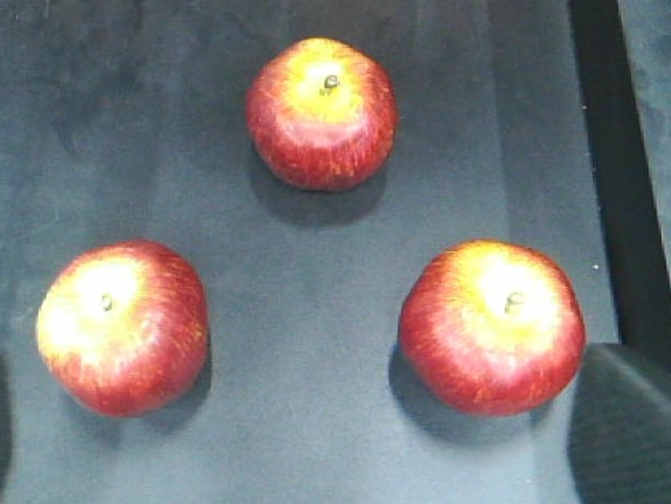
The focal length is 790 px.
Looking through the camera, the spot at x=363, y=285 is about 41.5 cm away.
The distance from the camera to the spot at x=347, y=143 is 37.3 cm.
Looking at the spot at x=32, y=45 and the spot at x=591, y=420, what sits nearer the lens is the spot at x=591, y=420.
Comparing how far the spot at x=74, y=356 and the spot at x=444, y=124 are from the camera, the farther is the spot at x=444, y=124.
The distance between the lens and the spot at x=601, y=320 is 40.4 cm.
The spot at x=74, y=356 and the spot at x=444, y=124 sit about 23.4 cm from each other.
